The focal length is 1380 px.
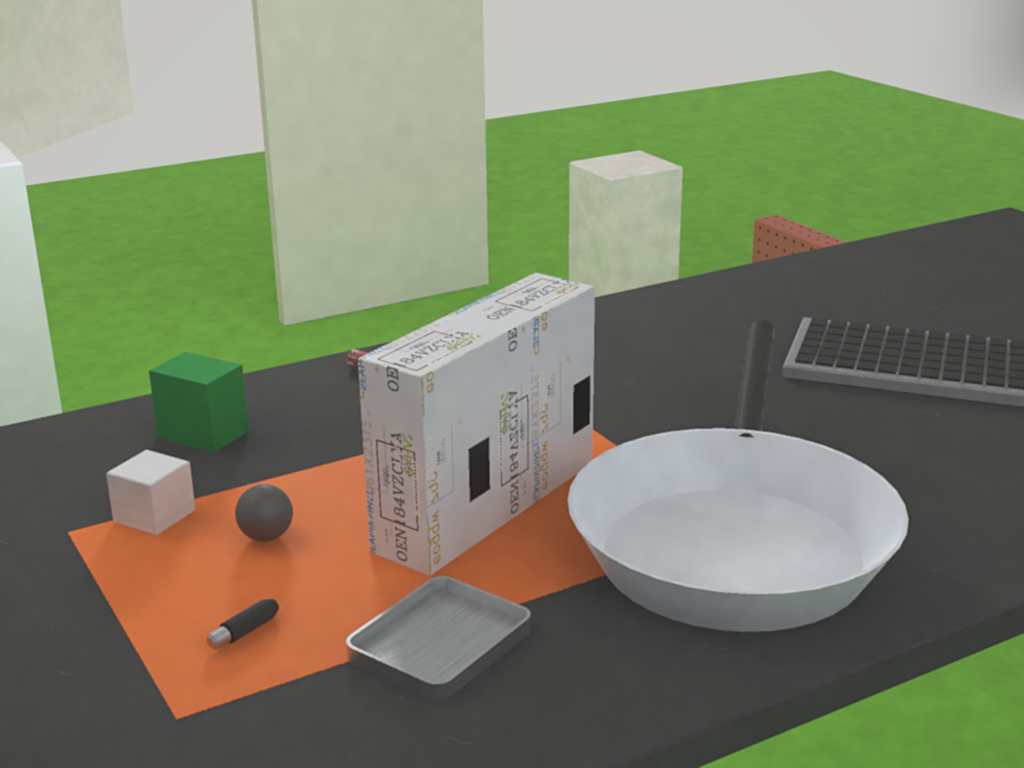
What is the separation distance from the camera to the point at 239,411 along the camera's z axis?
3.913 feet

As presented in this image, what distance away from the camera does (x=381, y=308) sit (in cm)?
406.5

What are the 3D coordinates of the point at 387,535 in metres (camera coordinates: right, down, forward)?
(-0.090, 0.110, 1.001)

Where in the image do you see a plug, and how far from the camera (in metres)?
[243, 623], 0.916 metres

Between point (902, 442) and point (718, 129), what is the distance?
4972 mm

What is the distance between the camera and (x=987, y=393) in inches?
48.75

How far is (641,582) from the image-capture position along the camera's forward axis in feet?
3.013

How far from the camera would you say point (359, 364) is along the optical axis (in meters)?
0.957

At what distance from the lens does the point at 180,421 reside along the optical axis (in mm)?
1179

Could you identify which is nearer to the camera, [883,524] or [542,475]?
[883,524]

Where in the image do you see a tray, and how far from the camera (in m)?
(438,637), 0.915 m

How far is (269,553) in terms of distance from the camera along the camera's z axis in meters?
1.020

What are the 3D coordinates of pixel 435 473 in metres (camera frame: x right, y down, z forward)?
(-0.053, 0.062, 0.964)

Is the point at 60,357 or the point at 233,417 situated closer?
the point at 233,417

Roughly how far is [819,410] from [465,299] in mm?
2933

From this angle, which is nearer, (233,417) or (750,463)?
(750,463)

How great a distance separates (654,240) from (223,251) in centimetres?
177.4

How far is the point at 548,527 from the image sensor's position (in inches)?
41.35

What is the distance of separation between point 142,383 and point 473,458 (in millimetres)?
2756
